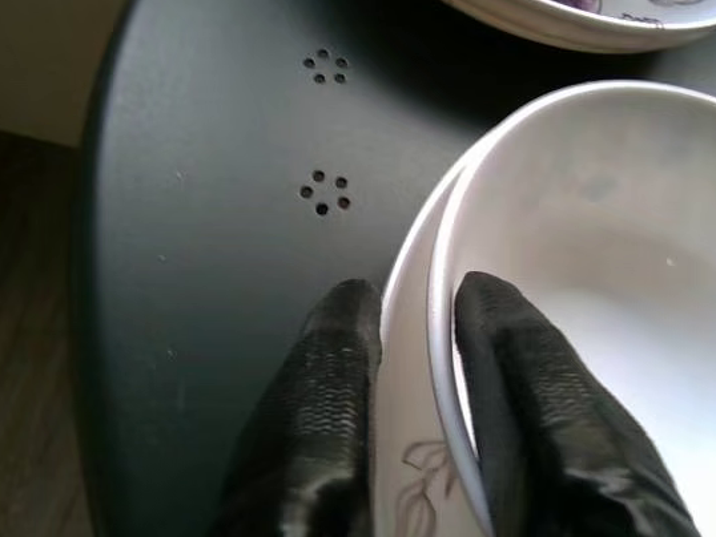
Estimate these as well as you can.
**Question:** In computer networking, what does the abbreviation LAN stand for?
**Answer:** Local area network

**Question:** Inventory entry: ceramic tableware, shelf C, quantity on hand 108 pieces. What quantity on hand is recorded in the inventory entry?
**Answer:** 108 pieces

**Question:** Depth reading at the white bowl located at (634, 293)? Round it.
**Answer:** Maybe 16 centimetres.

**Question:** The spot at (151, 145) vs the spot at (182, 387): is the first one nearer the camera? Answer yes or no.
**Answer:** no

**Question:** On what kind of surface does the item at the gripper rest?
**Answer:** A dark, smooth surface with small holes

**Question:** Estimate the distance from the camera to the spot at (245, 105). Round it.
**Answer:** Around 16 centimetres.

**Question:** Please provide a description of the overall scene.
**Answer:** Two dark gripper fingers are positioned on either side of the rim of a white bowl that has a floral line design on its outside. The bowl is on a dark, smooth surface with small clusters of holes, and part of another pale dish is visible at the top right. A brown floor can be seen at the lower left.

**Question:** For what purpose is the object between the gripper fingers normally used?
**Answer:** It is normally used for holding or serving food.

